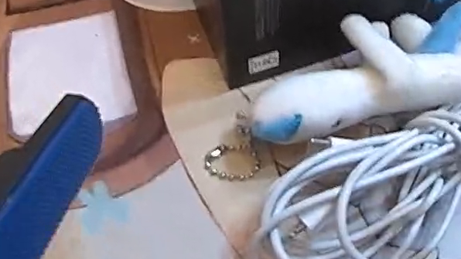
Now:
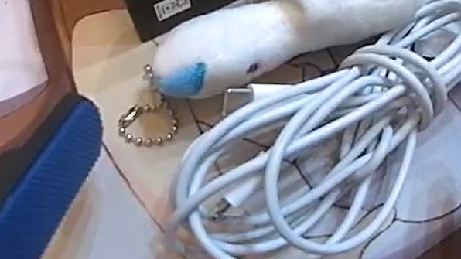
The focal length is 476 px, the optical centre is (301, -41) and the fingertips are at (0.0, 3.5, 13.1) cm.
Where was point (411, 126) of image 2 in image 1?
[459, 179]
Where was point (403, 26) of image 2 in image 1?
out of view
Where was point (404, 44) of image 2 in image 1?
out of view
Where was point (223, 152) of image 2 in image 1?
[301, 187]
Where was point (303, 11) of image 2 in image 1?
[385, 82]
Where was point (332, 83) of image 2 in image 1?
[396, 139]
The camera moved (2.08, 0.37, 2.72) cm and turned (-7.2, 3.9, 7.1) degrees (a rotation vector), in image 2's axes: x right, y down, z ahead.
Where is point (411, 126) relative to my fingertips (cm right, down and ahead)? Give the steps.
Match in image 1: (459, 179)
Lens distortion: too large to triangulate
Depth ~ 12.4 cm
Right of the camera ~ 3.1 cm
Down from the camera ~ 4.7 cm
From the fingertips = (right, down, depth) - fingertips = (3.1, 4.7, 12.4) - (0.0, 3.5, 13.1) = (3.1, 1.2, -0.7) cm
Between the fingers? maybe
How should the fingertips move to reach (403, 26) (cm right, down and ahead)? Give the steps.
Match in image 1: out of view, so can't triangulate
Depth ~ 14.7 cm
Right of the camera = (x - centre x) * depth / focal length = (403 - 301) * 14.7 / 476 = 3.1 cm
Down from the camera = (y - centre y) * depth / focal length = (26 - (-41)) * 14.7 / 476 = 2.1 cm
From the fingertips = (right, down, depth) - fingertips = (3.1, 2.1, 14.7) - (0.0, 3.5, 13.1) = (3.1, -1.4, 1.6) cm
Between the fingers? no
